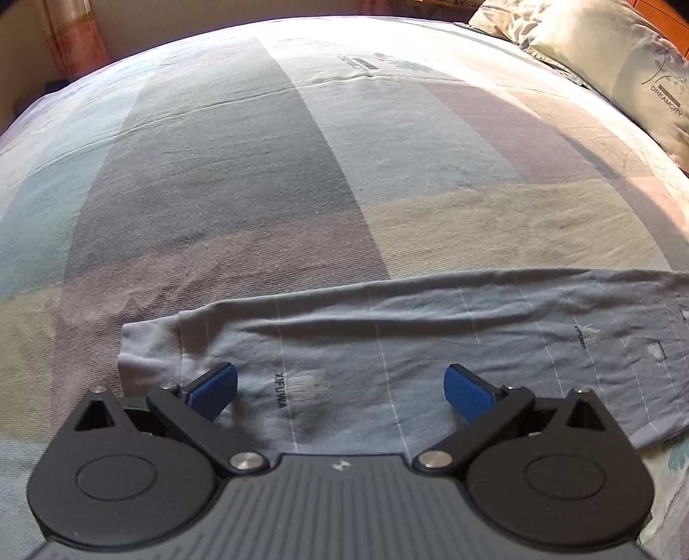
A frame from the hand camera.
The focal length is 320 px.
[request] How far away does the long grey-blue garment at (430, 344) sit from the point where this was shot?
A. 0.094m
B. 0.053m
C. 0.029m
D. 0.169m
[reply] D.
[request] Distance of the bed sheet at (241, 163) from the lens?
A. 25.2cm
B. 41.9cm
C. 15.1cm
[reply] A.
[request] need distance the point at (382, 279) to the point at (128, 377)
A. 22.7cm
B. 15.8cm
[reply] B.
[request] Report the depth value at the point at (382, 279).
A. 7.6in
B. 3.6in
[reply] A.
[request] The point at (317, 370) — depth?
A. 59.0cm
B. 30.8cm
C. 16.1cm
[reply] C.
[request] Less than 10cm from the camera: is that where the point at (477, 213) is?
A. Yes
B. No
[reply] B.
